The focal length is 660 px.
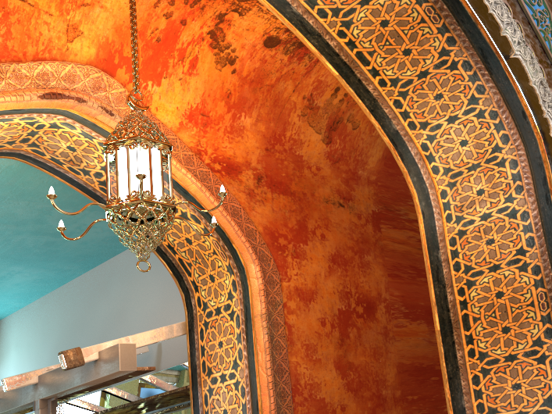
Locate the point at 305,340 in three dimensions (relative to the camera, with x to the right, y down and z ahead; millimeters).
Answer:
(321, 1364, 6743)

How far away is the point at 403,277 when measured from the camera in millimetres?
8158

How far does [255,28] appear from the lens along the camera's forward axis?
6507 mm

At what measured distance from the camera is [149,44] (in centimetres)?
621

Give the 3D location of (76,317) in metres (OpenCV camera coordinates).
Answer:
(-2.92, 1.68, 10.54)

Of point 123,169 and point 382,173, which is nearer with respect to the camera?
point 123,169

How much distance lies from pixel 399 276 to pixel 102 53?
419 centimetres

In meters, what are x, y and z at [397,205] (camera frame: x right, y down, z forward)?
(1.56, -0.02, 8.54)

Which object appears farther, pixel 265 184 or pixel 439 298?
pixel 265 184

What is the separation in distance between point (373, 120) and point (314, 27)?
2.72 feet

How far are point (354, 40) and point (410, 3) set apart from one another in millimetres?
502

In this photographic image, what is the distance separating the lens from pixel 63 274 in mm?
10512

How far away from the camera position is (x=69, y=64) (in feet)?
19.1

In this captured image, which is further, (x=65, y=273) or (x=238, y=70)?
(x=65, y=273)

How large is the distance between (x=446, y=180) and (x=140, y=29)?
2973 millimetres

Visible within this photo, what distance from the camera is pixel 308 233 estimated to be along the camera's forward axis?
23.9 feet

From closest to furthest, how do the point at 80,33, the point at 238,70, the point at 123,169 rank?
the point at 123,169
the point at 80,33
the point at 238,70

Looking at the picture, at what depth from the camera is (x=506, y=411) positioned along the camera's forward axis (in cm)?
423

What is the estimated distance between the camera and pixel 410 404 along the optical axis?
7.46 m

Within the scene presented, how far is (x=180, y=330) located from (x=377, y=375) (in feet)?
7.24

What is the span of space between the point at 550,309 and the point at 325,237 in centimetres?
357

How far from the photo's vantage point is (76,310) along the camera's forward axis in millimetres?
10583

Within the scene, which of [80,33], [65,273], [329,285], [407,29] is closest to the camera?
[407,29]
